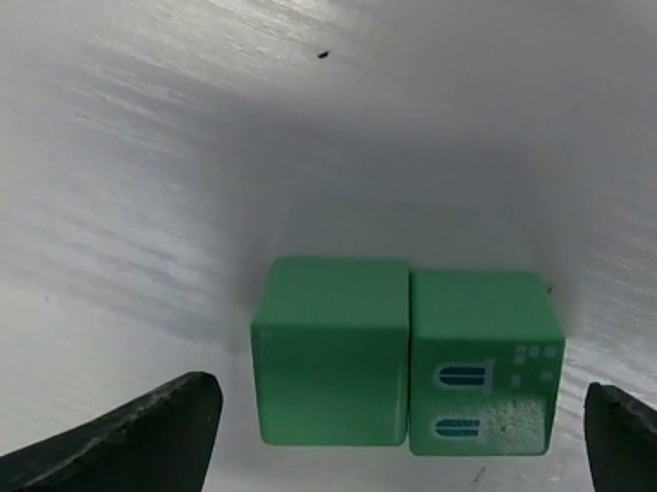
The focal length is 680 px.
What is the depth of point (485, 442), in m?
0.139
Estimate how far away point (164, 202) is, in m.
0.143
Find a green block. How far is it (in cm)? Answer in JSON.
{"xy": [331, 324], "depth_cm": 12.5}
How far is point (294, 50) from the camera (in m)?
0.129
